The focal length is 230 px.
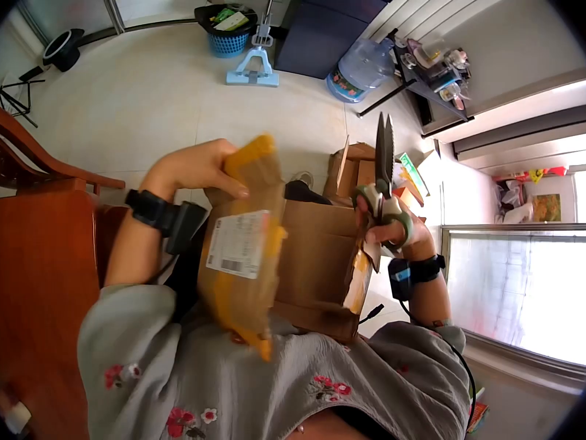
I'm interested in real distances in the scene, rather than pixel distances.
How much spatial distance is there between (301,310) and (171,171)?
0.271 m

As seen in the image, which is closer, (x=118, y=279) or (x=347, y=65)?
(x=118, y=279)

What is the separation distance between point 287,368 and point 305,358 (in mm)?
41

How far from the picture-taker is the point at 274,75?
1.012 meters

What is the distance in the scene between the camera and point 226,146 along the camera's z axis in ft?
0.851

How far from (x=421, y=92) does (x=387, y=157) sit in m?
0.993

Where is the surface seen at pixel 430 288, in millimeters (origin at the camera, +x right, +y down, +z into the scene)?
(208, 102, 282)

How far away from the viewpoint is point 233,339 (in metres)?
0.221

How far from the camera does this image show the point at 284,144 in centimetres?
112.1

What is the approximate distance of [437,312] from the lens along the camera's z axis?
273 mm

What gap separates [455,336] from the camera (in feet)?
0.814

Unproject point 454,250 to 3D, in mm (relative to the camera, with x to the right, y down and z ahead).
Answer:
(1143, 207, 1279)

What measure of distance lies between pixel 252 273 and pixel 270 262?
0.97 inches

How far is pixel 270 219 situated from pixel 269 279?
62mm

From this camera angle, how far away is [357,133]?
3.904 ft

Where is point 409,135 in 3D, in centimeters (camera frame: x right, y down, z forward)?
(82.1, -58.9, 134.2)

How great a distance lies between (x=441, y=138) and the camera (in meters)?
1.444

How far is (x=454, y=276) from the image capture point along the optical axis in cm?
125.7

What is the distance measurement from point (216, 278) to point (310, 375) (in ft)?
0.558
